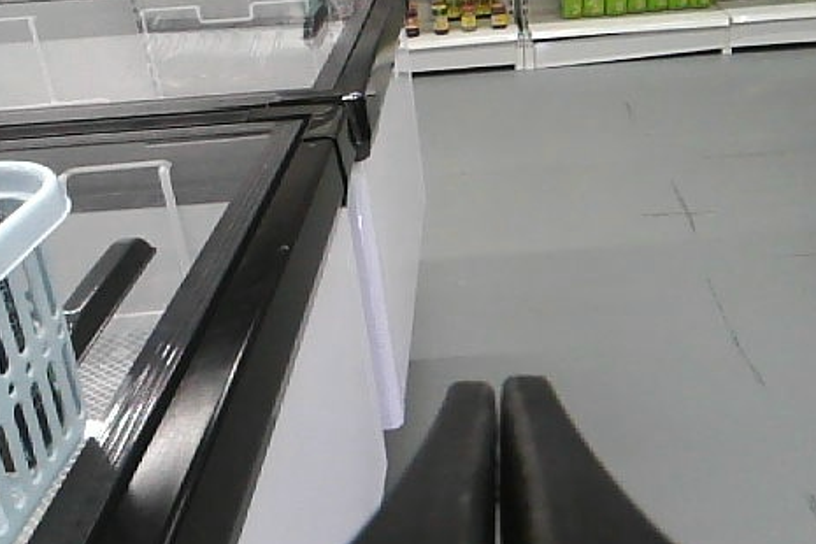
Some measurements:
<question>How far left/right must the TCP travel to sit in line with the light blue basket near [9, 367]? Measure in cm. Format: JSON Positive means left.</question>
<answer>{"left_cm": 22.4}</answer>
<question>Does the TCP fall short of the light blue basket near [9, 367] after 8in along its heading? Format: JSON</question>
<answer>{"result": true}</answer>
